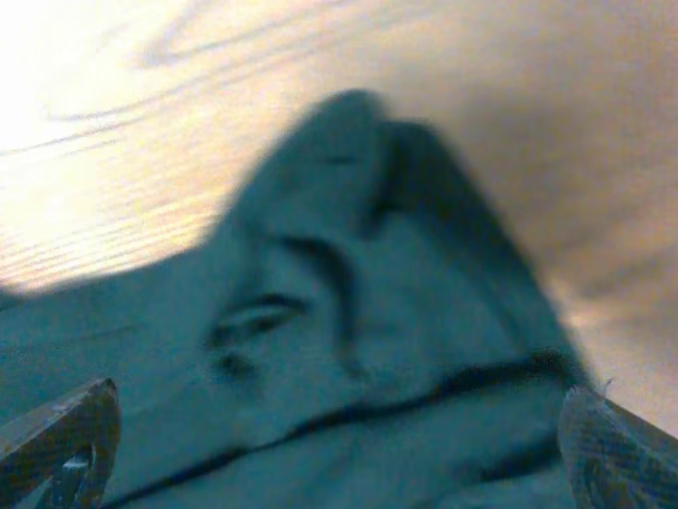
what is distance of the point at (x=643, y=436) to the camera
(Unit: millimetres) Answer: The camera is 71mm from the point at (x=643, y=436).
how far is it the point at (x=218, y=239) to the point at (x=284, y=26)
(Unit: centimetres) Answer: Around 15.0cm.
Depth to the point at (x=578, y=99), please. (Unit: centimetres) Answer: I'd say 22.3cm.
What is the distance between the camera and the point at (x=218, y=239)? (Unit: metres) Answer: About 0.246m from the camera.
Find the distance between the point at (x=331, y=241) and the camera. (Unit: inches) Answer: Somewhere near 9.3in.
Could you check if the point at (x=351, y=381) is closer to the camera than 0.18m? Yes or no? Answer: No
